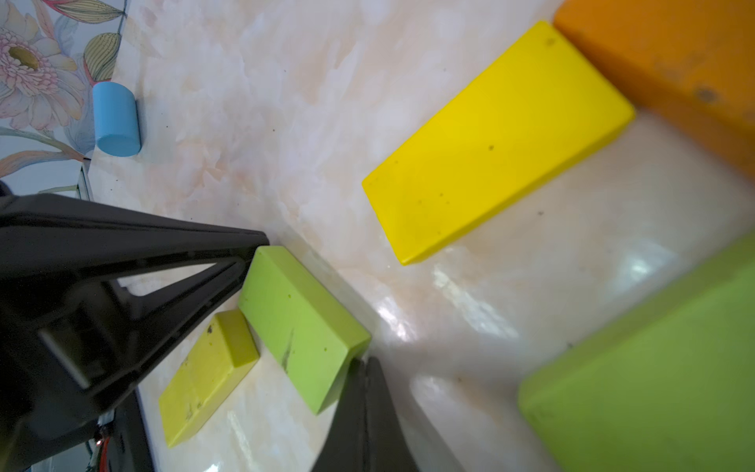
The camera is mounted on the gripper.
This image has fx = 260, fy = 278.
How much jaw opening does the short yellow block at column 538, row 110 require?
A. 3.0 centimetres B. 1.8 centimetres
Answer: A.
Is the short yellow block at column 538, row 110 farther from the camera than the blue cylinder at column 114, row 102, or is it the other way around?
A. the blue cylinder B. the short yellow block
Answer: A.
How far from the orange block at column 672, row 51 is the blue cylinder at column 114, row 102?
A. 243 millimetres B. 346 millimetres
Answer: B.
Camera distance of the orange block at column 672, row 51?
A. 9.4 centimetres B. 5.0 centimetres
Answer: B.
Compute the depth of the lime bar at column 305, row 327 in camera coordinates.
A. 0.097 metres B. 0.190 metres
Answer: A.
